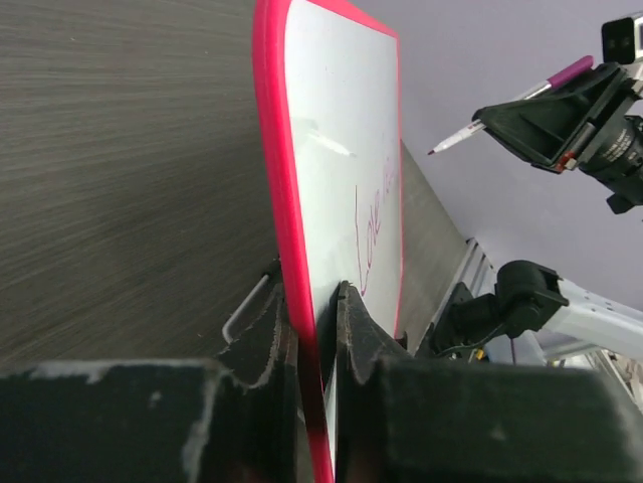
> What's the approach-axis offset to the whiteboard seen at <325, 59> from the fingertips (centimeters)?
Roughly 3.8 centimeters.
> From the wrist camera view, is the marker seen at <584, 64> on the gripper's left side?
No.
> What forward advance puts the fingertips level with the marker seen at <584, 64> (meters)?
Estimated 0.281 meters.
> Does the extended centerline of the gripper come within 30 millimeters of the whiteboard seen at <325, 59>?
No.
